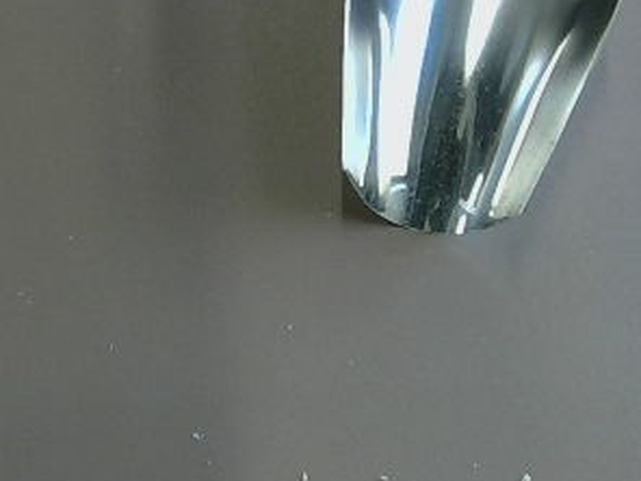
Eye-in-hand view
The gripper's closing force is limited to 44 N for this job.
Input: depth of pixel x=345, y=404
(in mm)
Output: 373 mm
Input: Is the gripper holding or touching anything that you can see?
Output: No gripper fingers can be seen, so it isn't clear whether the shiny metal piece at the top is being held or is part of the tool.
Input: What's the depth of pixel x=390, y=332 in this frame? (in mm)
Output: 375 mm
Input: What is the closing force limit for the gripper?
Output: The closing force limit is 44 N.
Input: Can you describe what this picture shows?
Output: A shiny, curved metal piece that looks like a scoop reaches in from the top over a plain grey-brown surface dotted with small pale specks.
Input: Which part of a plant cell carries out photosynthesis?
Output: The chloroplast
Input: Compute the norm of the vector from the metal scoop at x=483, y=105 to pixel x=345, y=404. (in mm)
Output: 120 mm
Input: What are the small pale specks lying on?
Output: The small pale specks are lying on a plain grey-brown surface.
